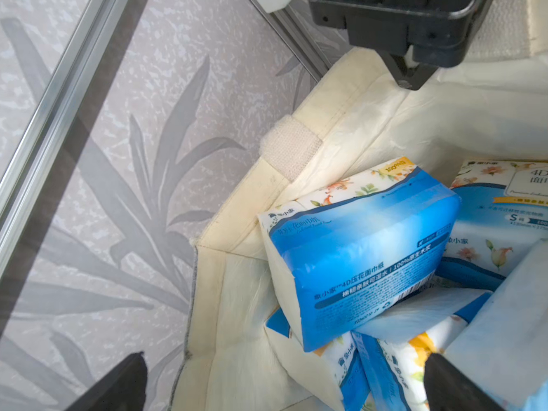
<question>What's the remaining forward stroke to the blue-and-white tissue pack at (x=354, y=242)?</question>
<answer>Around 8.4cm</answer>
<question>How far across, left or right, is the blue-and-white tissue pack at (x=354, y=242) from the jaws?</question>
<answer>Right by 4.1cm</answer>
